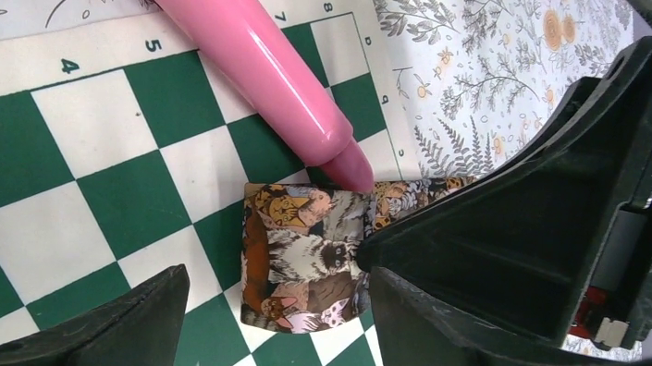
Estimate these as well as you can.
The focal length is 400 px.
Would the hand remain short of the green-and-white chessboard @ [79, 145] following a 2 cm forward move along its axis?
Yes
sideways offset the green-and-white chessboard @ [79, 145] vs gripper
Left by 8 cm
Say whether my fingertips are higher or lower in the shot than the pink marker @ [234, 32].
Lower
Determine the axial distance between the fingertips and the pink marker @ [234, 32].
9 cm
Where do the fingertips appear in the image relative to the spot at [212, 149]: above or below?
Below
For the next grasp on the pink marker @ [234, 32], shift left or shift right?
Left
